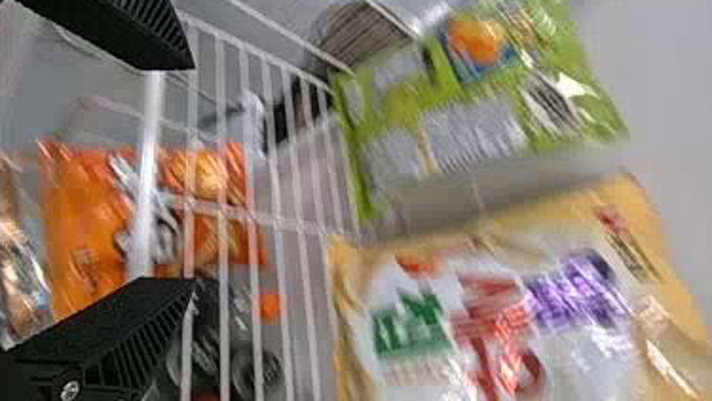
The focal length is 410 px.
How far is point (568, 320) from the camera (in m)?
0.245
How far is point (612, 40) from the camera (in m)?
0.338
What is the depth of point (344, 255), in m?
0.337
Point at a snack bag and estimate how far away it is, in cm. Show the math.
Position in the image: (513, 308)
Endpoints: (335, 292), (682, 286)
Apparent span = sqrt((682 - 335)**2 + (292 - 286)**2) = 347 px
True span ~ 22.1 cm
Distance = focal length * true span / apparent span = 410 * 22.1 / 347 = 26.1 cm
